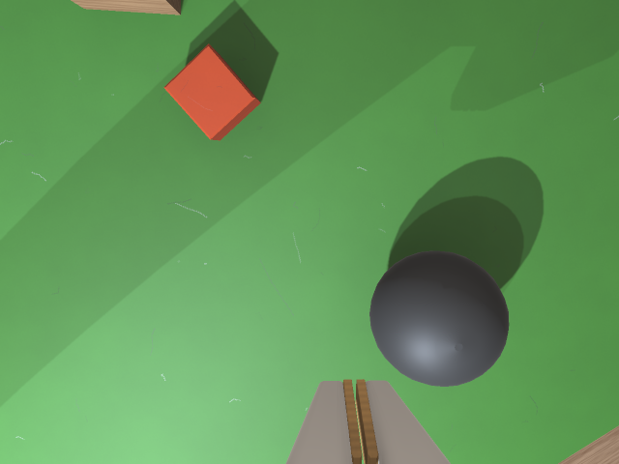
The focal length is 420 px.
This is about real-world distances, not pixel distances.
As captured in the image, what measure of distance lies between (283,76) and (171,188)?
87 mm

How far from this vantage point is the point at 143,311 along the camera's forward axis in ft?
0.81

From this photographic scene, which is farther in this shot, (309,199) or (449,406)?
(449,406)

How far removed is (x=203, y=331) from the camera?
0.819ft

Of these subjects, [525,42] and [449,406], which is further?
[449,406]

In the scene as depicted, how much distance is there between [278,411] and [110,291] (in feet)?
0.41

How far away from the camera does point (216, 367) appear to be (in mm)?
254

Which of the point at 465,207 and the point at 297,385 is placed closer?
the point at 465,207

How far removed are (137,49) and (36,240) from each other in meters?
0.12

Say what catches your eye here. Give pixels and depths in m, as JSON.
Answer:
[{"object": "ball", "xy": [439, 318], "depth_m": 0.179}, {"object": "block", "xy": [212, 94], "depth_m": 0.200}]

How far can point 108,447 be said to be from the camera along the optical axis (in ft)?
0.87

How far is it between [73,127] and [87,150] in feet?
0.05

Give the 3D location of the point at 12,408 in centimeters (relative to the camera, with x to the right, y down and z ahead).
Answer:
(-18.6, 11.1, 26.1)

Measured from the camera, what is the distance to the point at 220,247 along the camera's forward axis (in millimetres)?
239

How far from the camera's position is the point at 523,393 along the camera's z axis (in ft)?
0.84

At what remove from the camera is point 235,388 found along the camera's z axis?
257mm

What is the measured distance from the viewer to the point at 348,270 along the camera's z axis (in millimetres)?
241

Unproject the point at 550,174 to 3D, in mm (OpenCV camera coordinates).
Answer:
(133, -32, 230)
